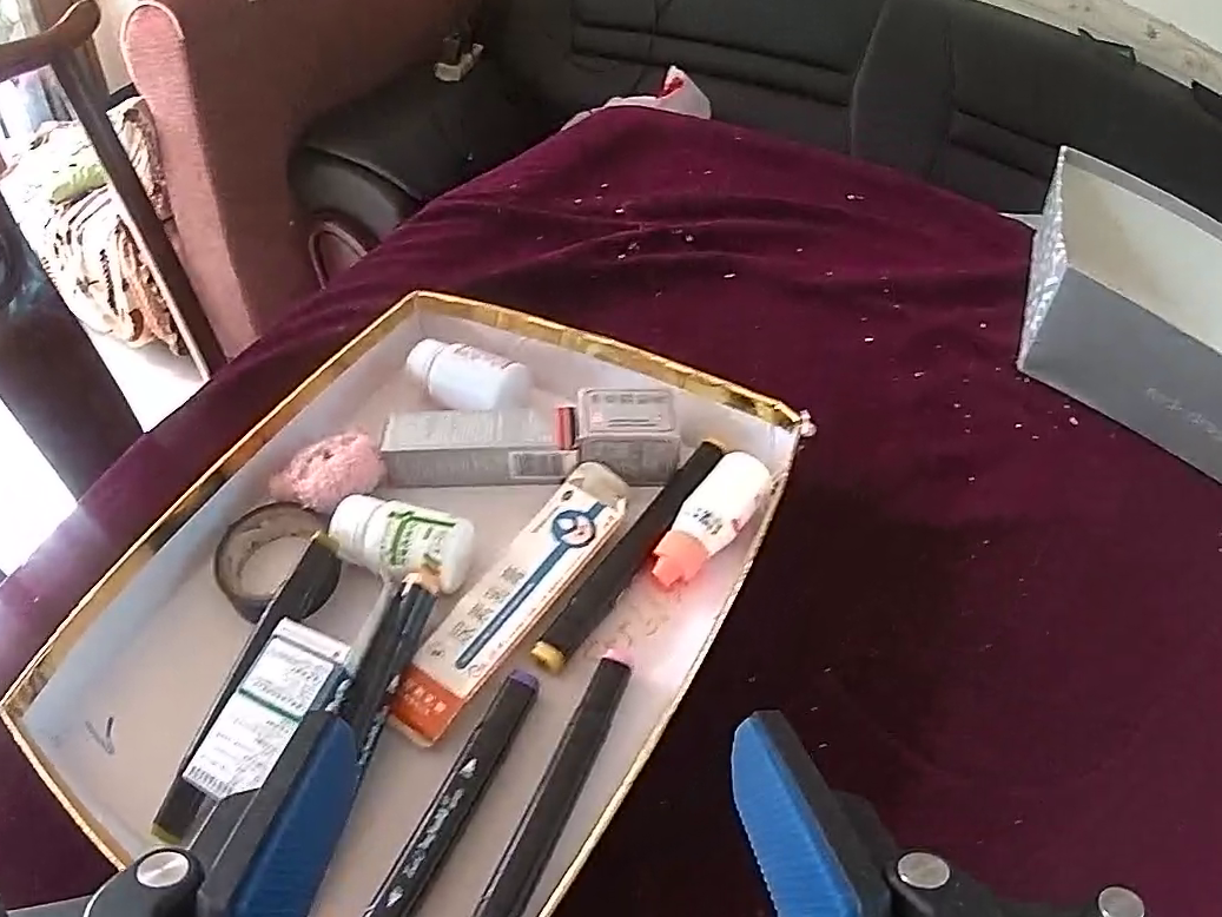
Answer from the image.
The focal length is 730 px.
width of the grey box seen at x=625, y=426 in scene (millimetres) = 46
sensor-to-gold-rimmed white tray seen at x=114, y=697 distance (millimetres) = 286
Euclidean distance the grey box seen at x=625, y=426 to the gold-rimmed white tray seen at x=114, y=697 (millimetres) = 265
